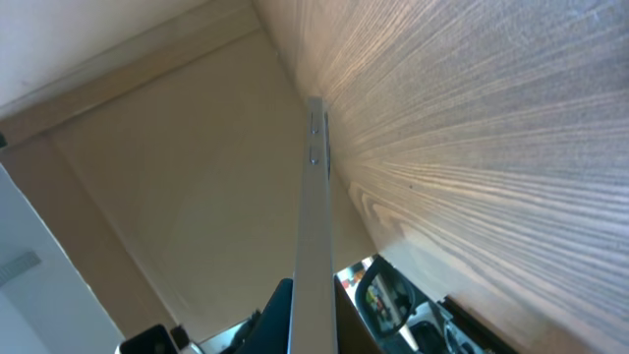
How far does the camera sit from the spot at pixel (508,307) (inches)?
12.3 inches

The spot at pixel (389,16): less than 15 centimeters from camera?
no

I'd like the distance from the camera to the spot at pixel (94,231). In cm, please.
80.2 centimeters

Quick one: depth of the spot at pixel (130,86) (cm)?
77.9 centimeters

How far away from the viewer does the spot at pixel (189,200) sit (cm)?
81.6 centimeters

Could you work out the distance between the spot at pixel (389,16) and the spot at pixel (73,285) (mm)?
2379 millimeters

